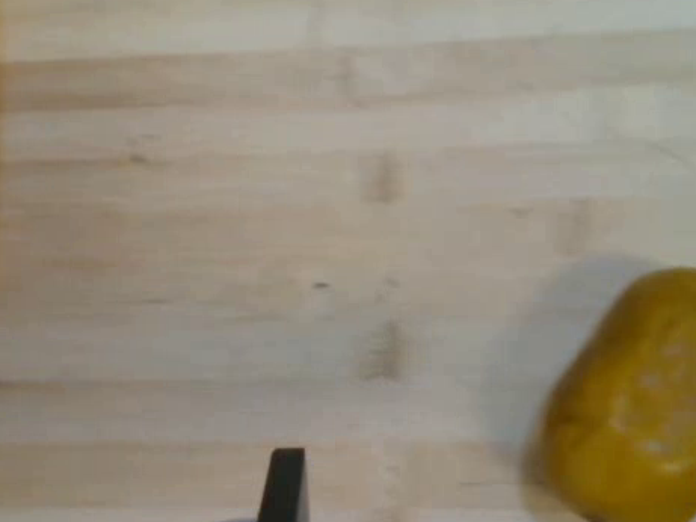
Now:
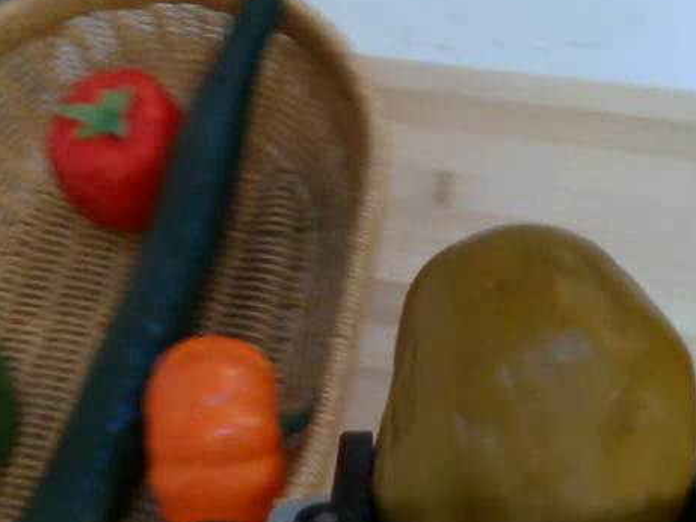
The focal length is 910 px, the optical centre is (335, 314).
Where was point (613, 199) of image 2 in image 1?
out of view
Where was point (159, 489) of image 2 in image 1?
out of view
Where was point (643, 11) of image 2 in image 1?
out of view
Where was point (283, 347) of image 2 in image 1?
out of view
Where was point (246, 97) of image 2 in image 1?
out of view
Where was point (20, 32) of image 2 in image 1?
out of view
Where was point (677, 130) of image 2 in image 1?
out of view
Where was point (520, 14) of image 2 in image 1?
out of view
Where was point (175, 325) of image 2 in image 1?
out of view
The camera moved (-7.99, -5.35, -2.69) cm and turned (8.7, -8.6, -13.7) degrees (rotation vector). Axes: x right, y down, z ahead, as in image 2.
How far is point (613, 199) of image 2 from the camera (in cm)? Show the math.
In image 1: out of view, so can't triangulate
Depth by eye ≈ 45.5 cm
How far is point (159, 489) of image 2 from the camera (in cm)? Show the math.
In image 1: out of view, so can't triangulate
Depth by eye ≈ 35.7 cm
